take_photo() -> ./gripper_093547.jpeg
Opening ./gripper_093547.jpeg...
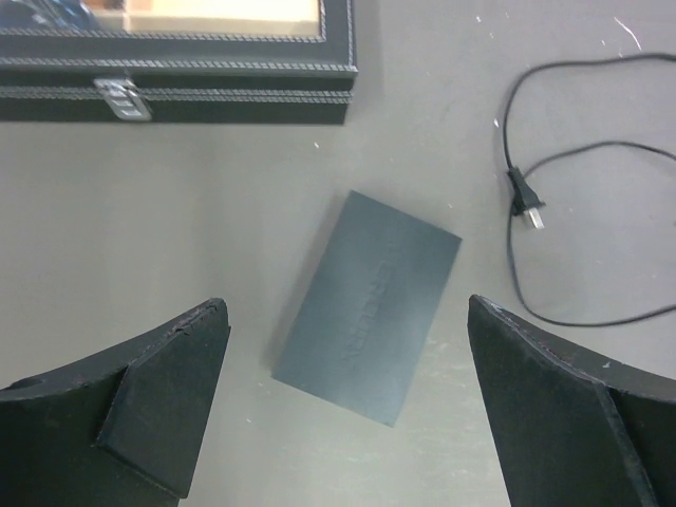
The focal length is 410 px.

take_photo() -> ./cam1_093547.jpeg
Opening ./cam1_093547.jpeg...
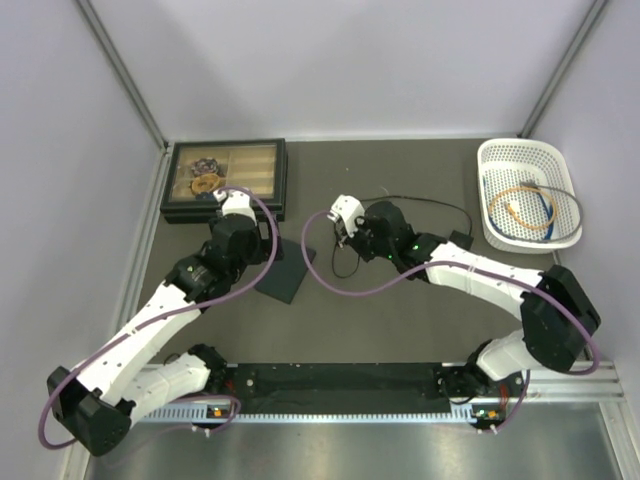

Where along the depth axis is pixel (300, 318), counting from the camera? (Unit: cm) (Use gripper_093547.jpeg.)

31.0 cm.

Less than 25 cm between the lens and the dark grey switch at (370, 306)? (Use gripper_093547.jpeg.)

No

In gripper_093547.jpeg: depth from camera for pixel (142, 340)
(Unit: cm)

10.2 cm, roughly.

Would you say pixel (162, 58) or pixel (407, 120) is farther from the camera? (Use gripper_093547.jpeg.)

Looks like pixel (407, 120).

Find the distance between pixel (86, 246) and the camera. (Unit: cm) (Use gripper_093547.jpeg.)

Close to 32.6 cm.

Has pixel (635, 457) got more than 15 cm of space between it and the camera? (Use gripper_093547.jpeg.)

No

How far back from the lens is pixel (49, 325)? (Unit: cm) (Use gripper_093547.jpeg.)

Maybe 31.4 cm.

